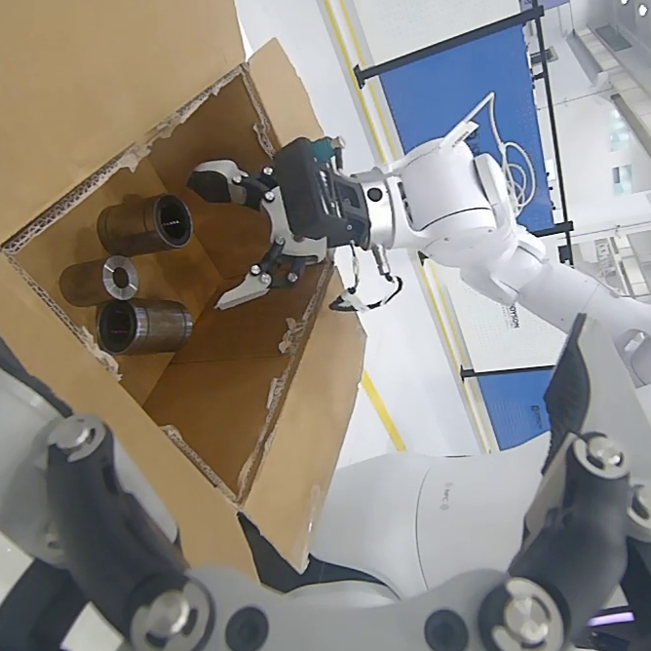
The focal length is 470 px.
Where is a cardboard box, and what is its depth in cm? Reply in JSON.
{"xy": [62, 53], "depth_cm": 21.6}
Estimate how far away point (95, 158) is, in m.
0.247
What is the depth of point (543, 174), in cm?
303.3
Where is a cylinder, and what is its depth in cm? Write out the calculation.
Location: (154, 224)
Edge pixels: (98, 234), (191, 217)
Span in pixels = √((191 - 98)² + (234 - 217)²) = 95 px
Actual span ≈ 8.5 cm
Depth = focal length · actual span / span in pixels = 470 · 8.5 / 95 = 42.1 cm
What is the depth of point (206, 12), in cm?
33.6
